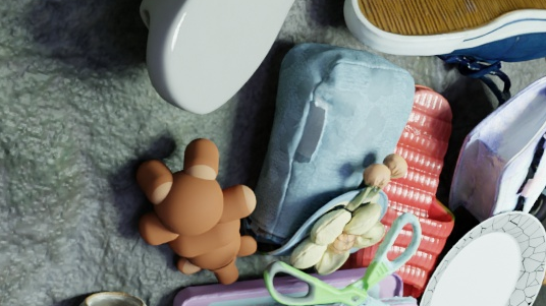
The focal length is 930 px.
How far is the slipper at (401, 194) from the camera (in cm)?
89.6
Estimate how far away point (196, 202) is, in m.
0.722
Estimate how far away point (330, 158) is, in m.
0.732
